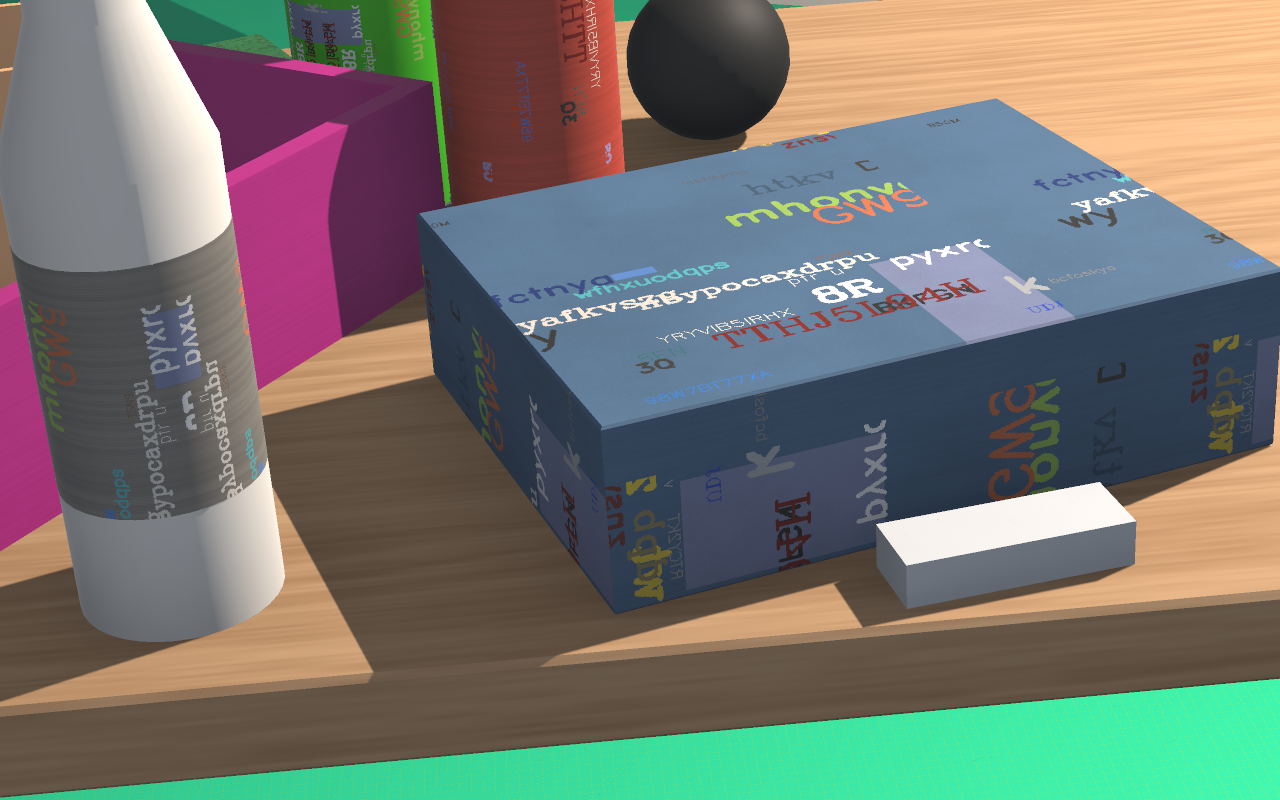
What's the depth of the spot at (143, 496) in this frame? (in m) around 0.654 m
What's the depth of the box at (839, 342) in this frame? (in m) around 0.684 m
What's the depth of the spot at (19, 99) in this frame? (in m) around 0.618 m
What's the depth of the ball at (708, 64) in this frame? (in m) around 0.965 m
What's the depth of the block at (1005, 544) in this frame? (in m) around 0.667 m
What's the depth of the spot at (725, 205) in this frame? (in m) around 0.783 m
